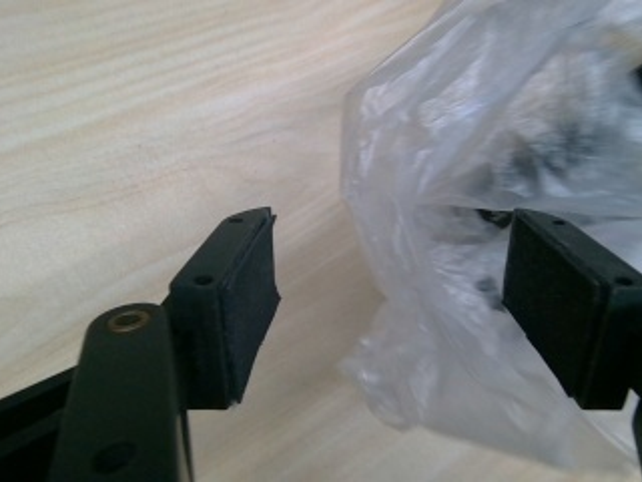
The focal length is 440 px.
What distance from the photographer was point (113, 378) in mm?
62

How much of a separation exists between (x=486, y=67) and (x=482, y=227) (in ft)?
0.270

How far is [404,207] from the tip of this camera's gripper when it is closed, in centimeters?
7.7

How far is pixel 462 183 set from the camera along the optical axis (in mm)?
189

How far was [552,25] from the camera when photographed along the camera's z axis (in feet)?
0.695

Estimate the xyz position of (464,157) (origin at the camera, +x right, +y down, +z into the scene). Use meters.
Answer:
(0.065, -0.038, 0.193)

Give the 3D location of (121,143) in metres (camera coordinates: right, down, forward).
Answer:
(-0.076, -0.037, 0.175)

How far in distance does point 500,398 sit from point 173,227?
5.66 inches

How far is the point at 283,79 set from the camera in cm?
19.3

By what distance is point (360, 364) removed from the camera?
0.171 metres

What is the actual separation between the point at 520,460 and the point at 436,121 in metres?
0.150

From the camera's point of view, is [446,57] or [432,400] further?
[446,57]

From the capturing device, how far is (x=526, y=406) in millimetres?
166

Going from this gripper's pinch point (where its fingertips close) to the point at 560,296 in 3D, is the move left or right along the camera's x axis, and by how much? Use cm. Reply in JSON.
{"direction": "right", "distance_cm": 2.8}

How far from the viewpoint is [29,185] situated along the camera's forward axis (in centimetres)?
16.6

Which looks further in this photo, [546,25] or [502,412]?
[546,25]

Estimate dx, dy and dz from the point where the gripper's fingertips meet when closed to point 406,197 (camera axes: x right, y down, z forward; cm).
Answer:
(1.7, -2.1, 7.5)

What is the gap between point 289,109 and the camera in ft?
0.625

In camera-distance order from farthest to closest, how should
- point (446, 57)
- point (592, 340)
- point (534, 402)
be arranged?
1. point (446, 57)
2. point (534, 402)
3. point (592, 340)

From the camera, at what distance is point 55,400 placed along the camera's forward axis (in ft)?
0.234

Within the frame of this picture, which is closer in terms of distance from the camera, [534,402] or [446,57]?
[534,402]

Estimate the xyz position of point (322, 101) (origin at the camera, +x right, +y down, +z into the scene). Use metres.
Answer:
(0.001, -0.062, 0.194)

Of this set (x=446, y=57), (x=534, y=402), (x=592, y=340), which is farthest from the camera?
(x=446, y=57)

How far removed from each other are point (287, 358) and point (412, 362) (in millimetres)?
49

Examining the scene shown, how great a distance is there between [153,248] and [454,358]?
0.404 ft

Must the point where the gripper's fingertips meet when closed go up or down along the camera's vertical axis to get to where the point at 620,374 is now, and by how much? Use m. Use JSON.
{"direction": "down", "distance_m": 0.022}

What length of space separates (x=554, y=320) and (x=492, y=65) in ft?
0.530
